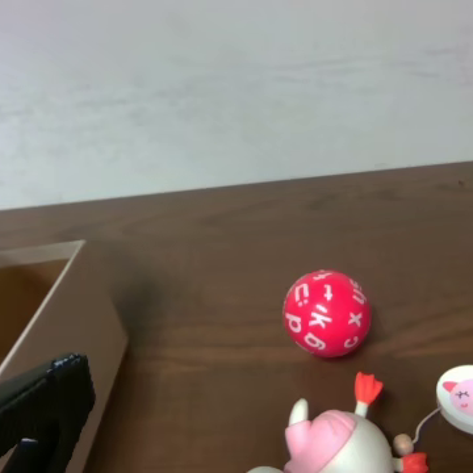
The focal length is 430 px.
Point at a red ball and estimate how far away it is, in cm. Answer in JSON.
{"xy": [326, 304], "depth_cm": 28.4}
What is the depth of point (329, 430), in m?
0.210
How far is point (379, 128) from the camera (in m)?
0.576
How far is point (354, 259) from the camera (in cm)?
42.4
